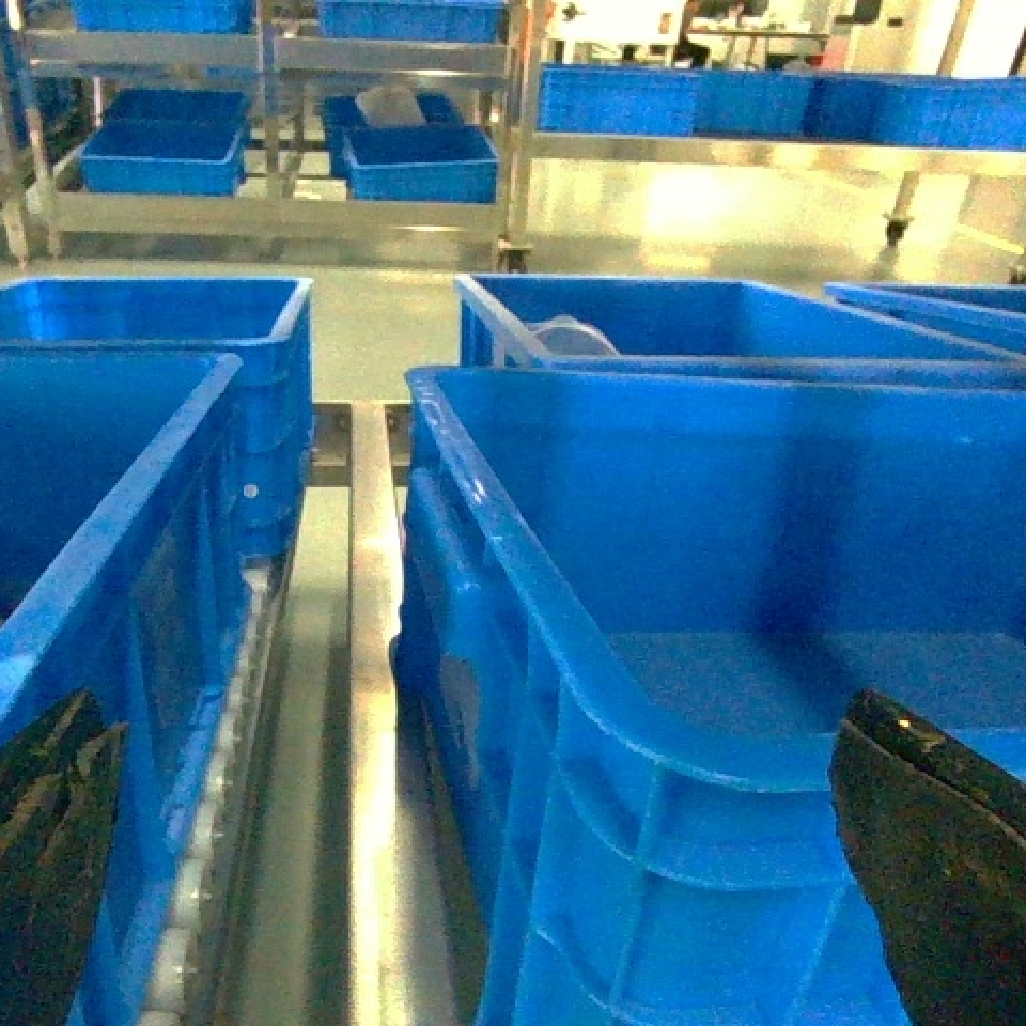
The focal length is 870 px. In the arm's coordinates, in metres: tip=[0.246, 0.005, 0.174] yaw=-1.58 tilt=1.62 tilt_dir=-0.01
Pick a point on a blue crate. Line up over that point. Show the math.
Blue crate: pixel (678, 849)
Going straight down, the gripper lands: below the picture
Error right in the picture ≈ 0.046 m
Error up in the picture ≈ 0.040 m
Picture right, in the arm's axes = (cos(yaw), sin(yaw)) = (cos(-1.58), sin(-1.58)) = (-0.009, -1.000)
Picture up, in the arm's axes = (-sin(yaw), cos(yaw)) = (1.000, -0.009)
Move = error right × picture right + error up × picture up = 0.046 × (-0.009, -1.000) + 0.040 × (1.000, -0.009) = (0.040, -0.046) m
Target = tip + move = (0.246, 0.005) + (0.040, -0.046) = (0.286, -0.041) m
Length of the move = √(0.040² + (-0.046)²) = 0.061 m
Lined up before the move (within 0.02 m)? 0.061 ≥ 0.02, so no
